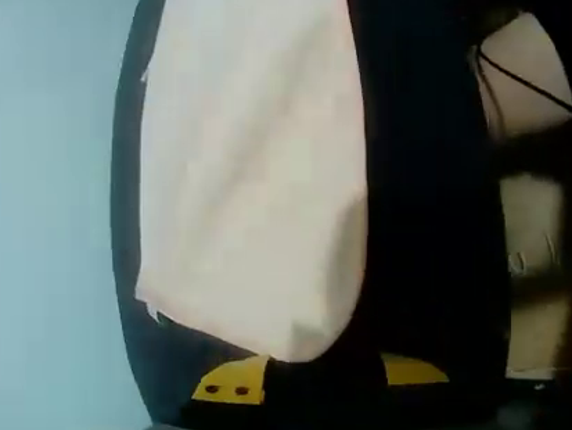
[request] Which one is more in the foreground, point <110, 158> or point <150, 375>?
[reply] point <150, 375>
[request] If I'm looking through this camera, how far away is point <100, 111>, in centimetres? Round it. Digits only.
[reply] 58
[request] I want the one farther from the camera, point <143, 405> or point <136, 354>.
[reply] point <143, 405>
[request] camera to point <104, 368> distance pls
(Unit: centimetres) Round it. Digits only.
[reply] 54
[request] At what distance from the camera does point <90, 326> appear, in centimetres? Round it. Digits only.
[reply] 53
